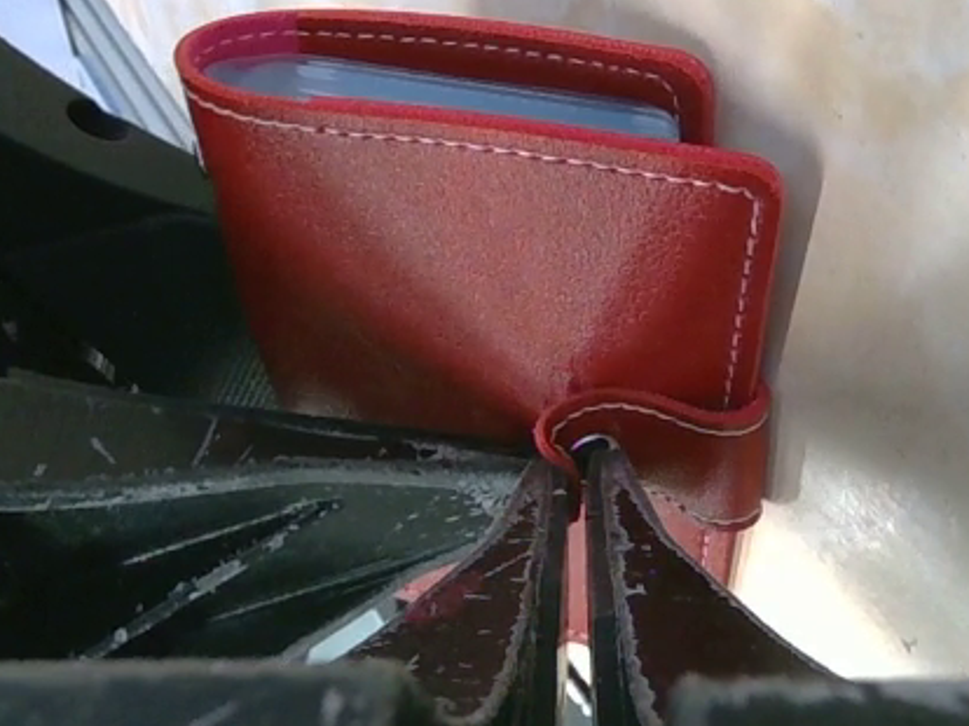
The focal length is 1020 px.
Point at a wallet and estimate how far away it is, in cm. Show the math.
Position in the image: (504, 268)
Edge pixels: (229, 247), (764, 323)
Apparent size = sqrt((764 - 229)**2 + (323 - 247)**2) = 540 px
Actual size ~ 7.5 cm
Depth = focal length * actual size / apparent size = 1020 * 7.5 / 540 = 14.2 cm
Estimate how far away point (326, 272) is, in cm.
13.7
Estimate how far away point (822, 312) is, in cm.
12.4
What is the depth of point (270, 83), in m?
0.131
